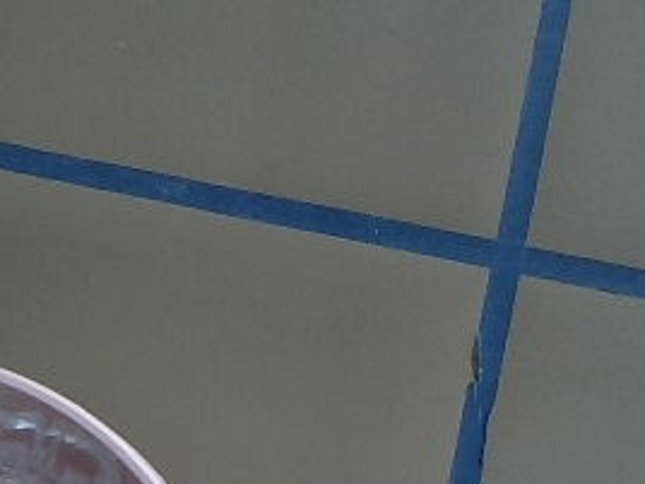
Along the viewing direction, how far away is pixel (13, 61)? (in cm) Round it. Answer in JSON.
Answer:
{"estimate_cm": 41}
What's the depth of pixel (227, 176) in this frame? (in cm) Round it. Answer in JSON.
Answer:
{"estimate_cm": 40}
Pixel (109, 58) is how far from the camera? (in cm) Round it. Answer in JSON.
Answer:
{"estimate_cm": 41}
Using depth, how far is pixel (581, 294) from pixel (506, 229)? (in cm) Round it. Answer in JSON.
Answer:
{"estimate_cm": 3}
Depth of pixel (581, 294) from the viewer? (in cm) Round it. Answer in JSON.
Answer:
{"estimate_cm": 39}
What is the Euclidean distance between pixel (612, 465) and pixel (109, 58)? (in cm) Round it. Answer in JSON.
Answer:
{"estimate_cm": 23}
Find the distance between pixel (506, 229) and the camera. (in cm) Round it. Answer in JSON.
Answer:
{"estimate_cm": 39}
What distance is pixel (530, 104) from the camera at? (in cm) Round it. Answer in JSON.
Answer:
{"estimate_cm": 39}
